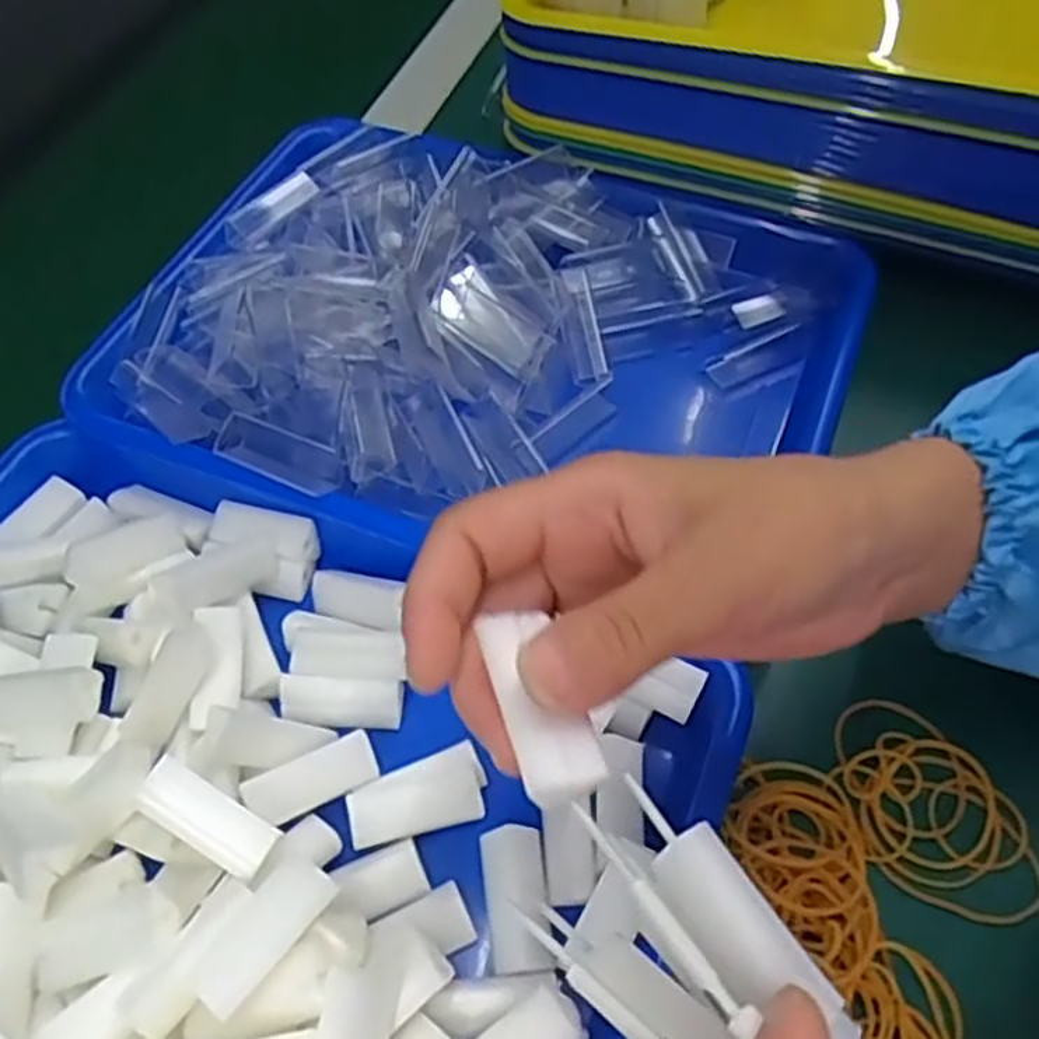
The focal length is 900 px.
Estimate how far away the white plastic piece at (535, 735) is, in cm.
20.7
